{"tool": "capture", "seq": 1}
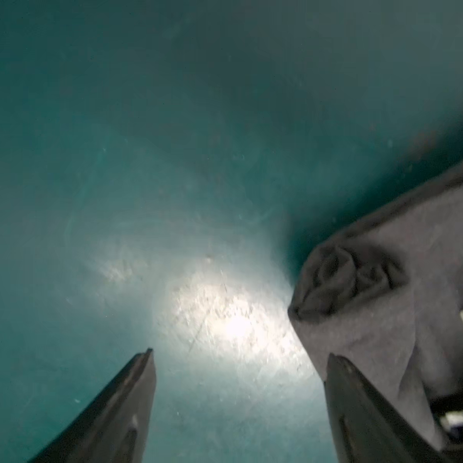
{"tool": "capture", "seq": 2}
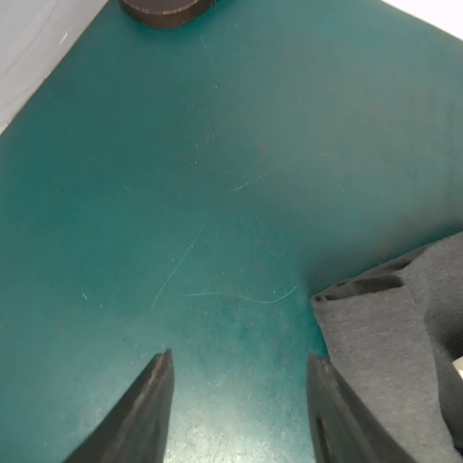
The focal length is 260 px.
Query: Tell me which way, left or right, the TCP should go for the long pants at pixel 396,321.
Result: Right
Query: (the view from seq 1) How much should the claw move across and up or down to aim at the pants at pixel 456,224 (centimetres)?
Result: Right 13.0 cm, then up 1.8 cm
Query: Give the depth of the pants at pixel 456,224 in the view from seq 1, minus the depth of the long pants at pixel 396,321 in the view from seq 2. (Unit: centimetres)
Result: -4.3 cm
